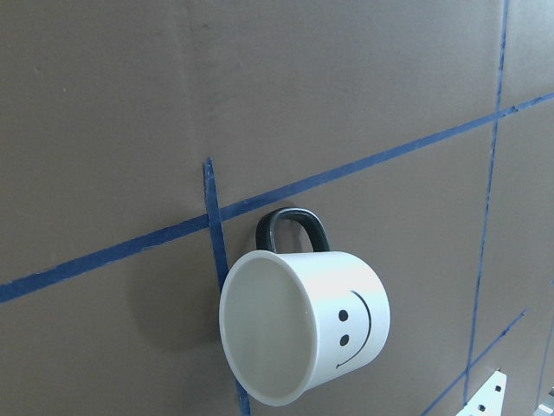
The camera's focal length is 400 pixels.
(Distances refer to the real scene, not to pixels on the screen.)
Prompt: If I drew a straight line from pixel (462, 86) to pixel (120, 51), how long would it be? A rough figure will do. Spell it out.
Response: Three hundred sixty-four millimetres

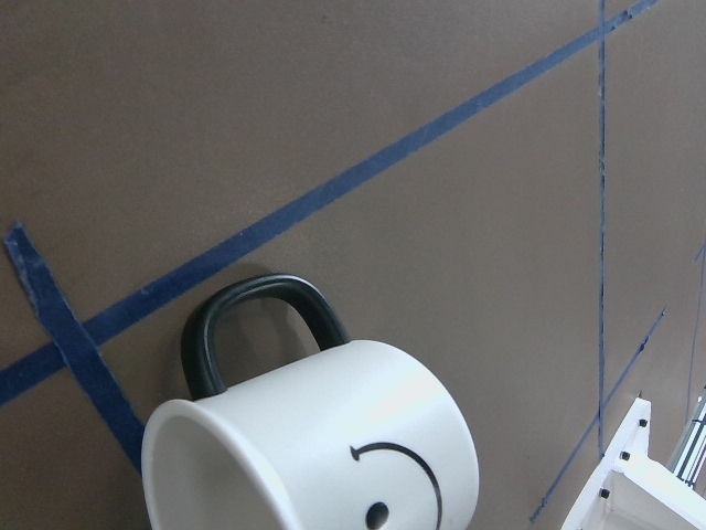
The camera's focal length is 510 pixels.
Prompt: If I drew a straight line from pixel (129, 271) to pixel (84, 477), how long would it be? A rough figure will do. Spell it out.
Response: Seventy millimetres

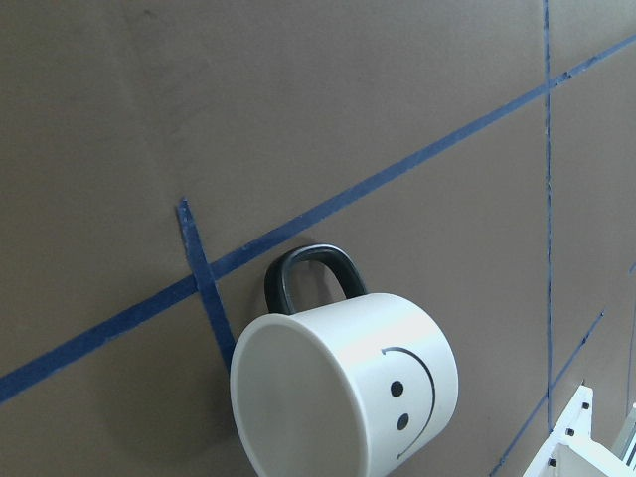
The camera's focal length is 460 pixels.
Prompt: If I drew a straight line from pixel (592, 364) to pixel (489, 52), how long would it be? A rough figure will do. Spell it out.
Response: Five hundred sixty-five millimetres

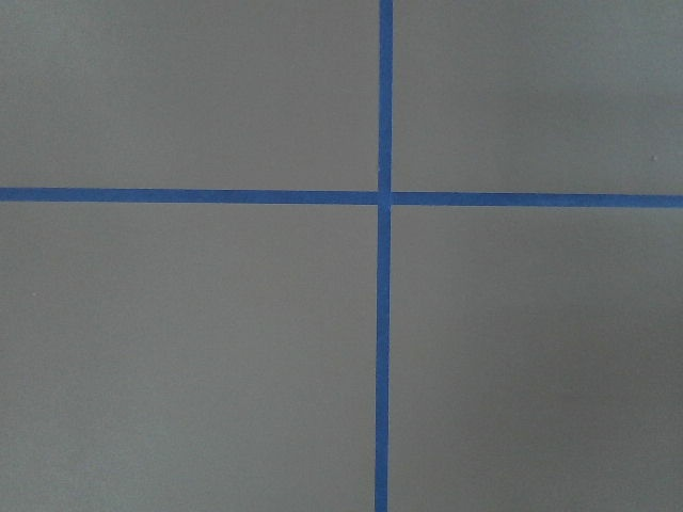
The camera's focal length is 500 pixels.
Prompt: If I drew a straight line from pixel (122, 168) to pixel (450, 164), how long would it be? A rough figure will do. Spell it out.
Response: Two hundred forty-five millimetres

